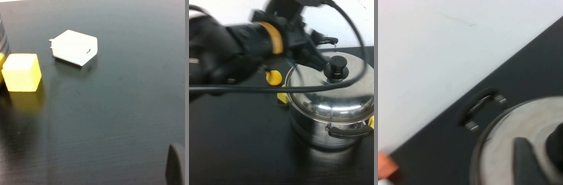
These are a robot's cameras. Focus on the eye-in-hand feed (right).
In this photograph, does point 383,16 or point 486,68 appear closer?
point 383,16

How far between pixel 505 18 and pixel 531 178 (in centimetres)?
49.4

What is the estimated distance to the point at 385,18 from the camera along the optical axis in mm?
377

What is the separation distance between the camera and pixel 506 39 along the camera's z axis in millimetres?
560

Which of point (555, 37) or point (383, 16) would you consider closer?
point (383, 16)

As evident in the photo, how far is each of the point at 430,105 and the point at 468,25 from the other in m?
0.193

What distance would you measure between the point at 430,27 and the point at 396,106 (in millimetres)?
170

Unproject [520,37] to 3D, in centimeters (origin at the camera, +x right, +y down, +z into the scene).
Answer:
(12.4, -13.7, 58.7)

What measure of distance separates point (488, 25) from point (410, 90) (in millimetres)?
217

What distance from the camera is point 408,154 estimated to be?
0.509 metres

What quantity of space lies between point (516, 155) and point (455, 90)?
1.492 feet

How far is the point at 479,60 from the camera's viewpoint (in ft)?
1.772

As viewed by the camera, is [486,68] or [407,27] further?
[486,68]

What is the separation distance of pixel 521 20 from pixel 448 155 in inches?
13.93

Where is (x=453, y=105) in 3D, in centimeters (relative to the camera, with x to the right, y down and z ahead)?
(-4.2, 3.1, 56.9)

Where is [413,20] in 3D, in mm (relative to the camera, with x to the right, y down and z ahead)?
(-98, -125, 404)

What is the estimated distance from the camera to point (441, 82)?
0.506 metres

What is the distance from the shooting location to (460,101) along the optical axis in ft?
1.876

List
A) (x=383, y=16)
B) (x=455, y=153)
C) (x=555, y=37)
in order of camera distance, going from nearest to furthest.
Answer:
(x=383, y=16) < (x=455, y=153) < (x=555, y=37)

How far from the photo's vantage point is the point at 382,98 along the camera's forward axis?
1.448ft

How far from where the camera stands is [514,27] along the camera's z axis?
21.94 inches

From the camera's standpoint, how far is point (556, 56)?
1.884 ft

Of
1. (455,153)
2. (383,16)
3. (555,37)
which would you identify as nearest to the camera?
(383,16)
